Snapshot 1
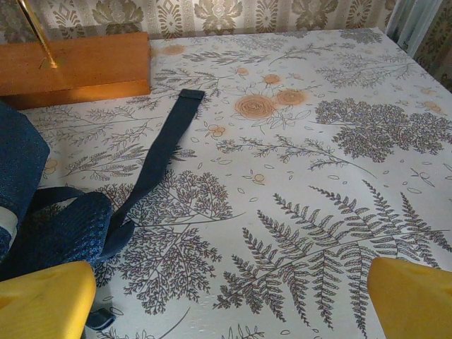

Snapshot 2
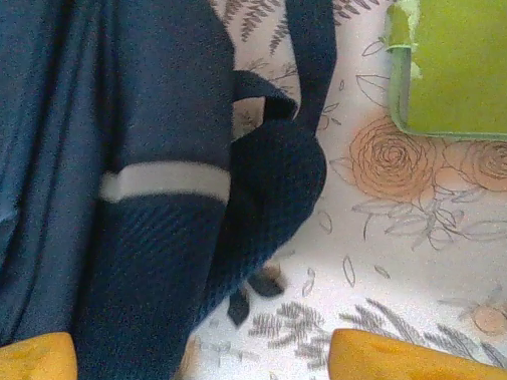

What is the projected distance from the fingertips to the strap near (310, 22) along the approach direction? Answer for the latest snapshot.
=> about 157 millimetres
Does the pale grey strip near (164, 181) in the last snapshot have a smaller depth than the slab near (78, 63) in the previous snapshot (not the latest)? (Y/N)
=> Y
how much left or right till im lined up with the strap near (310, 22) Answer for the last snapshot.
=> right by 60 millimetres
